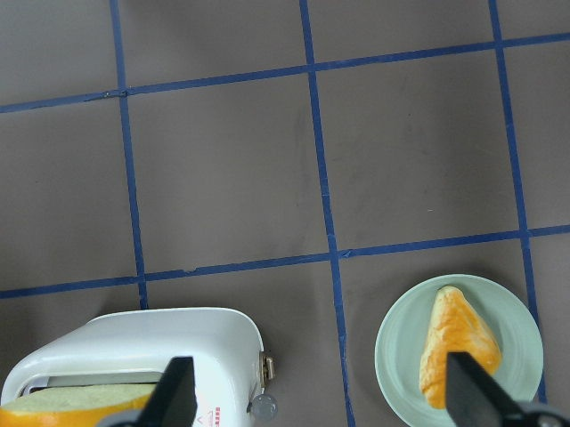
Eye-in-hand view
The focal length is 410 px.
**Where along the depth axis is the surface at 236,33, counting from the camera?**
The surface at 236,33 has a depth from the camera of 53 cm.

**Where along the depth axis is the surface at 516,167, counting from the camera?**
The surface at 516,167 has a depth from the camera of 51 cm.

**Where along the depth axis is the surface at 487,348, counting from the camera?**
The surface at 487,348 has a depth from the camera of 47 cm.

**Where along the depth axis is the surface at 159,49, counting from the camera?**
The surface at 159,49 has a depth from the camera of 53 cm.

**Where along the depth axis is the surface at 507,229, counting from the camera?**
The surface at 507,229 has a depth from the camera of 51 cm.

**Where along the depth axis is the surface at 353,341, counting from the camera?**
The surface at 353,341 has a depth from the camera of 52 cm.

